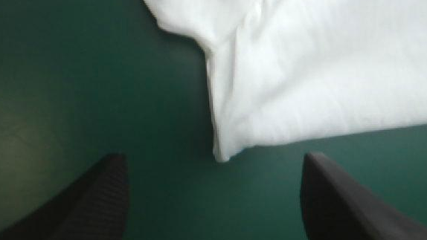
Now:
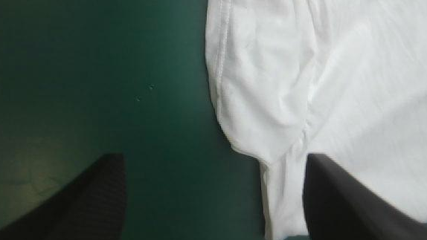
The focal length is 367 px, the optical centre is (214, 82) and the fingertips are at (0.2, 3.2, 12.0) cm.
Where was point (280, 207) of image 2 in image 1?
[230, 106]
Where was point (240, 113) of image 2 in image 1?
out of view
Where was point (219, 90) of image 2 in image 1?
out of view
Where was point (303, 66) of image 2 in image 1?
out of view
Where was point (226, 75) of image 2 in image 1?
out of view
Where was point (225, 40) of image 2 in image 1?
out of view
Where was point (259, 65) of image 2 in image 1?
out of view
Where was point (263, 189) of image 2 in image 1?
[208, 84]
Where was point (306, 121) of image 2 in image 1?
out of view
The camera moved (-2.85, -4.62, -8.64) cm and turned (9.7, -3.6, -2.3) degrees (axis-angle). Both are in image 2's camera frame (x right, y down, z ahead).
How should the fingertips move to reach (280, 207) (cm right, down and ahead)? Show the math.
In image 1: (230, 106)
Lens distortion: small
With the camera's turn undone = (230, 106) rotated by (-9.7, 3.6, 2.3) degrees = (252, 171)
Parallax in y = 171 - 207 = -36 px
Pixels from centre = 171 - 82 = 89 px
Depth = (focal length * move down - pixels from centre * move ahead) / parallax = (367 * (-4.62) - 89 * (-8.64)) / (-36) = (-1695.54 - (-768.96)) / (-36) = -926.58 / (-36) = 25.7 cm
Right of the camera = (x - centre x) * depth / focal length = (280 - 214) * 25.7 / 367 = 4.6 cm
Down from the camera = (y - centre y) * depth / focal length = (207 - 82) * 25.7 / 367 = 8.8 cm
Offset = (right, down, depth) - fingertips = (4.6, 8.8, 25.7) - (0.2, 3.2, 12.0) = (4.4, 5.6, 13.7) cm
Between the fingers? no
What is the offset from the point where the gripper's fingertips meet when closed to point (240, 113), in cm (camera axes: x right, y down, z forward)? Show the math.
In image 1: out of view, so can't triangulate
Depth ~ 26.4 cm
Right of the camera = (x - centre x) * depth / focal length = (240 - 214) * 26.4 / 367 = 1.9 cm
Down from the camera = (y - centre y) * depth / focal length = (113 - 82) * 26.4 / 367 = 2.2 cm
Offset = (right, down, depth) - fingertips = (1.9, 2.2, 26.4) - (0.2, 3.2, 12.0) = (1.7, -1.0, 14.4) cm
Between the fingers? no
